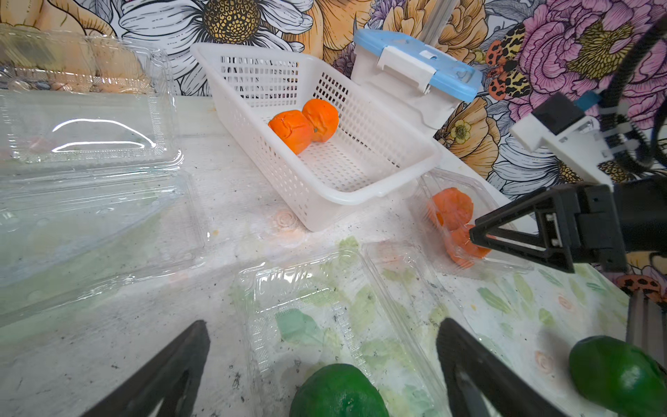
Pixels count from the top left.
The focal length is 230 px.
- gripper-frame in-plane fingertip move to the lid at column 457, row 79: right by 21.6 cm; up by 8.3 cm
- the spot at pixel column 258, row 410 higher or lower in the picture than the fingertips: lower
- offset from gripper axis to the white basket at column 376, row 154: right by 9.6 cm; down by 3.8 cm
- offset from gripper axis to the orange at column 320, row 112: left by 1.0 cm; up by 3.4 cm
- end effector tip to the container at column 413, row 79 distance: 42.0 cm
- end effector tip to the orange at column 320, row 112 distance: 37.8 cm
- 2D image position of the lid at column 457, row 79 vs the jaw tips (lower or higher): higher
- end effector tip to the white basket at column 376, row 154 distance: 39.0 cm
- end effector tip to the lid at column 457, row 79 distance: 43.4 cm
